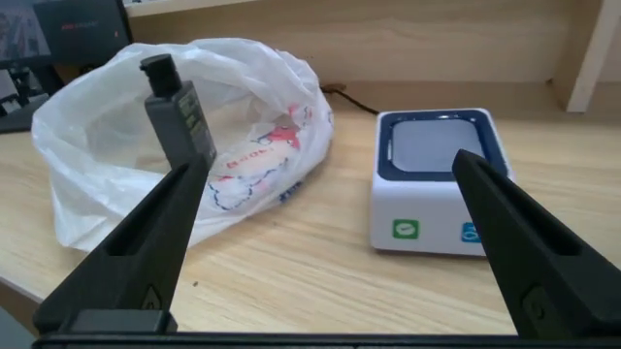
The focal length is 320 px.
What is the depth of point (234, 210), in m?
0.28
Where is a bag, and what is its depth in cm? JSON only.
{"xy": [266, 108], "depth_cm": 46.5}
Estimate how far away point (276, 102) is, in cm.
44.2
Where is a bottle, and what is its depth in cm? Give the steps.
Pixel: (173, 108)
Edges: (152, 122), (200, 106)
Apparent span = sqrt((200 - 152)^2 + (122 - 106)^2) = 51 px
Actual span: about 5.6 cm
Distance = focal length * actual span / apparent span = 320 * 5.6 / 51 = 35.1 cm
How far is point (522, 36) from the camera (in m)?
0.43
